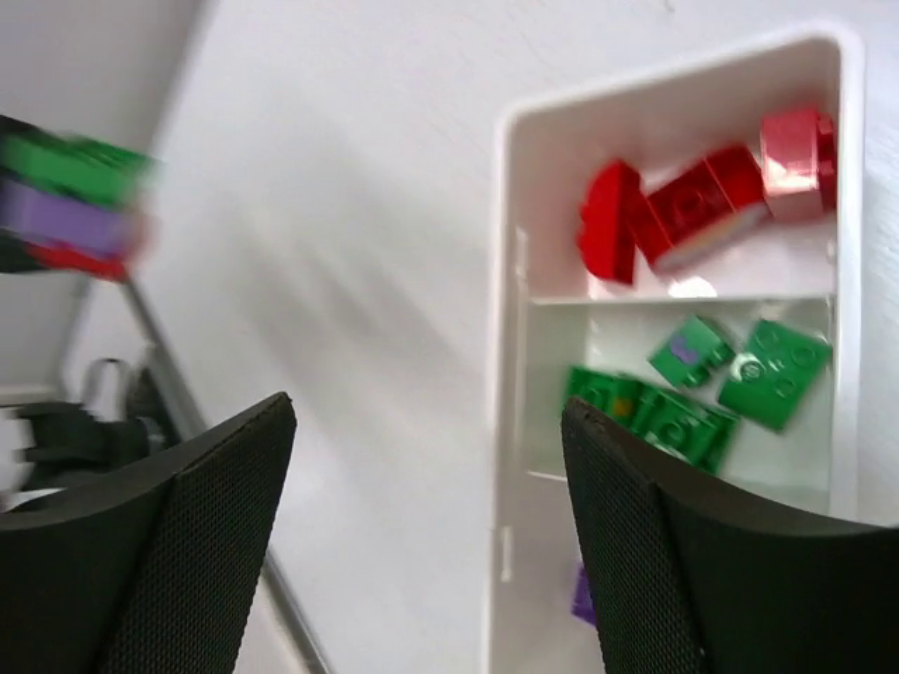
### how much left or right till im lined up with the green plastic brick located at column 781, row 361
Reply in plain English.
My estimate is 155 millimetres right.

### How far must the end effector move forward until its tips are level with the white tray located at column 794, row 274? Reply in plain English.
About 111 millimetres.

### Could you tell me how far to the left or right the white tray located at column 794, row 274 is from the fingers? Reply in plain English.
I'd say 171 millimetres right.

### Which side of the fingers is the purple lego located at column 45, row 218 on, and how far over? Reply in plain English.
It comes to 135 millimetres left.

### how far in front of the tool tip is the purple lego located at column 45, row 218, along the approach
Reply in plain English.
Looks like 72 millimetres.

### How far is the green plastic brick located at column 781, row 361 beyond where the jaws currently end, along the gripper axis? Reply in plain English.
Still 68 millimetres.

